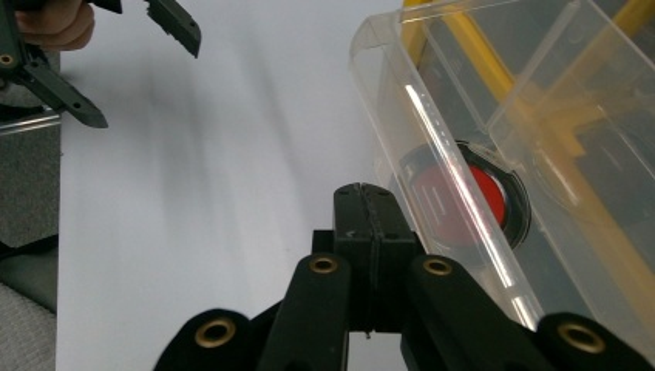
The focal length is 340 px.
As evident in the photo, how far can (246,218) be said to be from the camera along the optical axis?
278mm

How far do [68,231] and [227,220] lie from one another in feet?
0.413

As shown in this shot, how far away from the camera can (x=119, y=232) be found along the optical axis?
0.880ft

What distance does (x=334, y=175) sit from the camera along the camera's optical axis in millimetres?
299

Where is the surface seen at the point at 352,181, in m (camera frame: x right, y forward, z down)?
(0.024, 0.297, -0.005)

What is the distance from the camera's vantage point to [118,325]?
239 millimetres

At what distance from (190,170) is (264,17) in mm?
207

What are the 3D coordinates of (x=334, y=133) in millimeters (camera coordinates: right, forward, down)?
(8, 318, -50)

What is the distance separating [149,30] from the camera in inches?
14.49

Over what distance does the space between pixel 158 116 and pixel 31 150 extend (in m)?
1.007

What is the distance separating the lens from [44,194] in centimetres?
96.1

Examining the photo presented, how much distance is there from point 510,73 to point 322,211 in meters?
0.167

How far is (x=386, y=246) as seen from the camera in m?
0.082

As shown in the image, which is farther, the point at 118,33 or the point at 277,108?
the point at 118,33

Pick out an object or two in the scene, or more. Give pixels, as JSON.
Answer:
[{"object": "red disc", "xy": [492, 195]}, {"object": "clear drawer", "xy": [493, 155]}]

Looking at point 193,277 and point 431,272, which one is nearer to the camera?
point 431,272

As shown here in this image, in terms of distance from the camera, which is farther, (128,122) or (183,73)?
(183,73)

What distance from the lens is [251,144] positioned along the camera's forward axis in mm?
309
